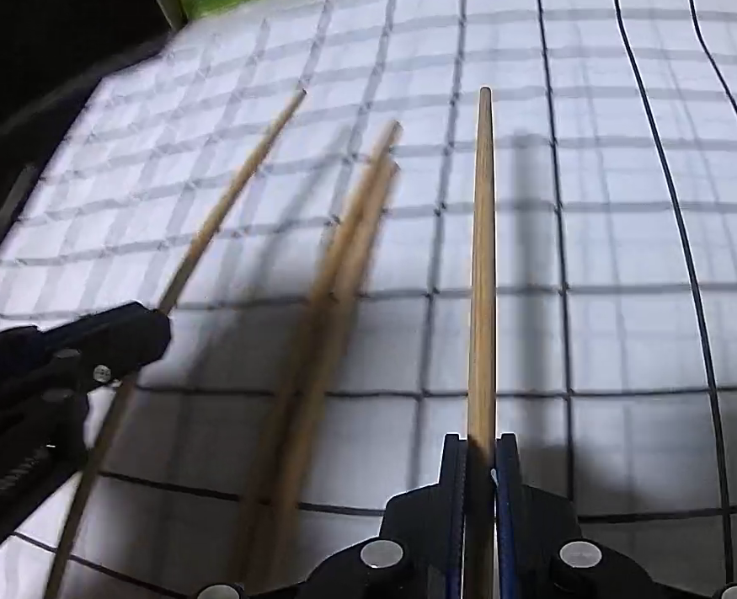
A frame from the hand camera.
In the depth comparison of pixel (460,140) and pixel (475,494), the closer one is pixel (475,494).
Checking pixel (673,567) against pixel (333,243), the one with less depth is pixel (673,567).
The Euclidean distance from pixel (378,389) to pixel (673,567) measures 10.9 centimeters.
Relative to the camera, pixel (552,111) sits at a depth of 22.2 centimeters.
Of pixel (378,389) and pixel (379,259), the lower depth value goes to pixel (378,389).
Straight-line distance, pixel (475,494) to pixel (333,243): 13.1 centimeters.
